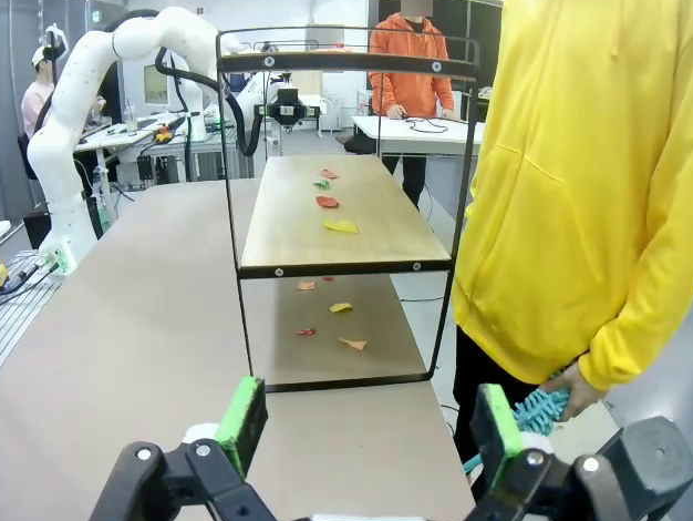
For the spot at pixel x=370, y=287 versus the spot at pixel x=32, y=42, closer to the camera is the spot at pixel x=370, y=287.
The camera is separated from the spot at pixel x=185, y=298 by 63.7 cm.
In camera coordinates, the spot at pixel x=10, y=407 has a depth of 41.9 cm.
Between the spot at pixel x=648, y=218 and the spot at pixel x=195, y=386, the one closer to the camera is the spot at pixel x=648, y=218.
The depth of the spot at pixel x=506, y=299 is 49.0 cm.
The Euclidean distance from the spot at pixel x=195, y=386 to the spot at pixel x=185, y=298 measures 22.1 cm.
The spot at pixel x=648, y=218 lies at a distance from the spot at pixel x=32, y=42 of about 404.7 cm.
